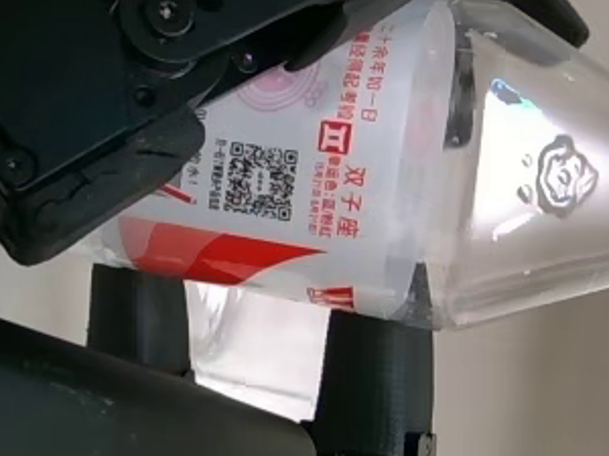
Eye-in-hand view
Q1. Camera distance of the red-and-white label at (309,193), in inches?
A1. approximately 4.3 inches

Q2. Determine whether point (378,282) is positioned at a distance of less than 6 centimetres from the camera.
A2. no

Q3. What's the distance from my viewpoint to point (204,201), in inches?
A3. approximately 4.4 inches

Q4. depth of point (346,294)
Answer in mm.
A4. approximately 117 millimetres

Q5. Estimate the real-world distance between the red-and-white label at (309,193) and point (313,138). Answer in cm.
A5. approximately 0.7 centimetres

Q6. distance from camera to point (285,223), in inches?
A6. approximately 4.3 inches

